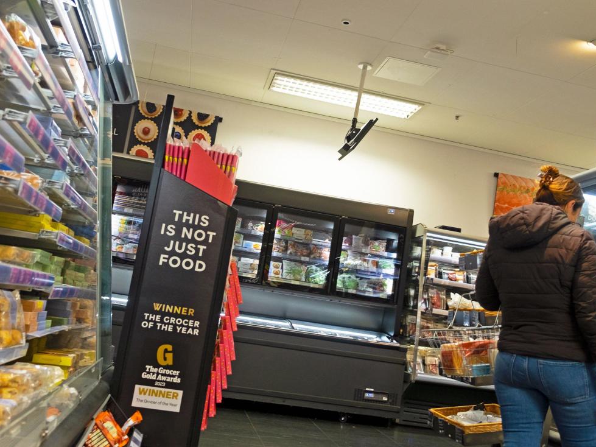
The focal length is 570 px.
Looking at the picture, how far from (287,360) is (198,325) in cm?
327

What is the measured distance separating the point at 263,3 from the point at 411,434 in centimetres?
408

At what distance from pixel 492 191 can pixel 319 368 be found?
3537mm

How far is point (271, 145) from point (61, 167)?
543 centimetres

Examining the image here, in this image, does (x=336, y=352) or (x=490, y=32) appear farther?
(x=336, y=352)

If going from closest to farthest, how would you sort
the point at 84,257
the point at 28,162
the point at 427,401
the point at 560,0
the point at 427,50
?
the point at 28,162
the point at 84,257
the point at 560,0
the point at 427,50
the point at 427,401

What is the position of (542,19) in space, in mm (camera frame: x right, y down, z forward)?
(1843, -1534, 4221)

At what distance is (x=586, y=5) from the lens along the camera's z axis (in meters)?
3.94

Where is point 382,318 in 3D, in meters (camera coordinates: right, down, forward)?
(0.97, 1.09, 6.49)

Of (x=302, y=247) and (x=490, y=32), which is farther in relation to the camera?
(x=302, y=247)

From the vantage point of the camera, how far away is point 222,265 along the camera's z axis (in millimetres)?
2453

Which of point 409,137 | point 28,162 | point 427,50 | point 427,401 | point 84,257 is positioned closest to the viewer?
point 28,162

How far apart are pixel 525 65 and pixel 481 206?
2726 mm

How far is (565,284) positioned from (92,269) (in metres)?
1.85

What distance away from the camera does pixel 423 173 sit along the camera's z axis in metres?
7.29

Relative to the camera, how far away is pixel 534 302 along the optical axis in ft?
7.43

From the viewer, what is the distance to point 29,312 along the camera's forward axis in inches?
62.9

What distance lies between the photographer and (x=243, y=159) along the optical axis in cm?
695

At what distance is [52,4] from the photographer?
1477 millimetres

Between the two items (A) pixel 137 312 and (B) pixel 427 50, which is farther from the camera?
(B) pixel 427 50

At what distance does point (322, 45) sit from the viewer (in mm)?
5191

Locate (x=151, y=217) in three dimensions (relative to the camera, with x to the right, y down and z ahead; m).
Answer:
(-0.60, -0.03, 2.39)

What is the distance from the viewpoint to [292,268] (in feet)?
20.2
